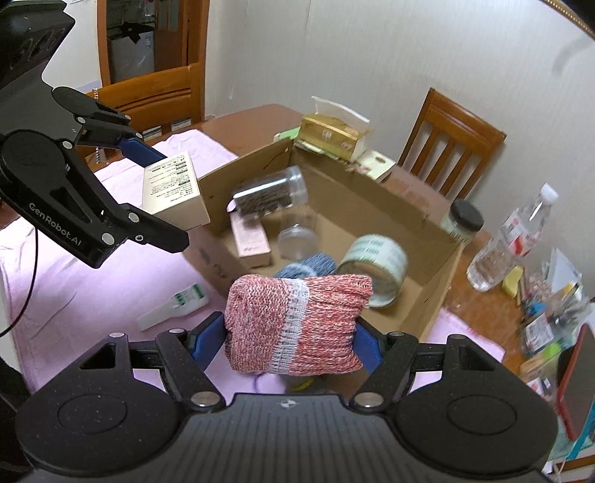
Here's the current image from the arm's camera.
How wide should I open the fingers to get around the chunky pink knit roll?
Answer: 60 mm.
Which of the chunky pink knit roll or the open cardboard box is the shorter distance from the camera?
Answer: The chunky pink knit roll.
